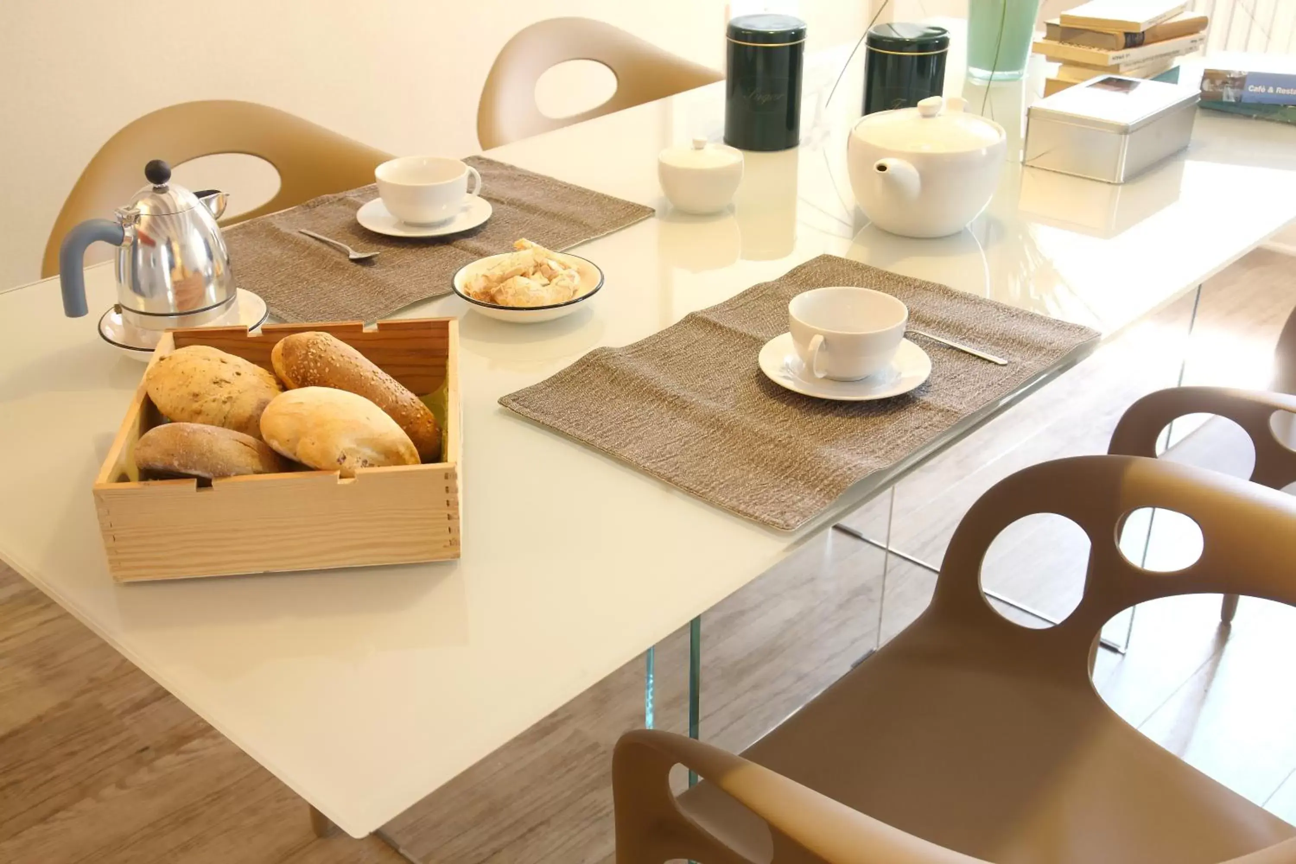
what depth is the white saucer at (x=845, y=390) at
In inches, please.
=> The camera is 65.6 inches from the white saucer at (x=845, y=390).
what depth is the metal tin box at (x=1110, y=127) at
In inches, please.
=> The camera is 85.4 inches from the metal tin box at (x=1110, y=127).
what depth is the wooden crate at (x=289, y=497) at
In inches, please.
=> The camera is 56.4 inches from the wooden crate at (x=289, y=497).
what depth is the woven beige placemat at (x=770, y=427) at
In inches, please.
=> The camera is 64.0 inches from the woven beige placemat at (x=770, y=427).
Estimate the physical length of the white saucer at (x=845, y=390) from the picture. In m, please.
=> close to 0.150 metres
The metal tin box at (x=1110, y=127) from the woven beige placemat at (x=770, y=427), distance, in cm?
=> 76.4 centimetres
